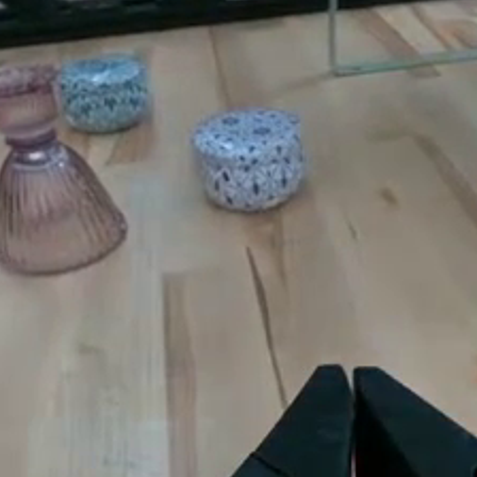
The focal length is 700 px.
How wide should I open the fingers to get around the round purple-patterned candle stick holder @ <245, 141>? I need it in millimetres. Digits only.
57
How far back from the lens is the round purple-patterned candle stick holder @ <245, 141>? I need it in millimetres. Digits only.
365
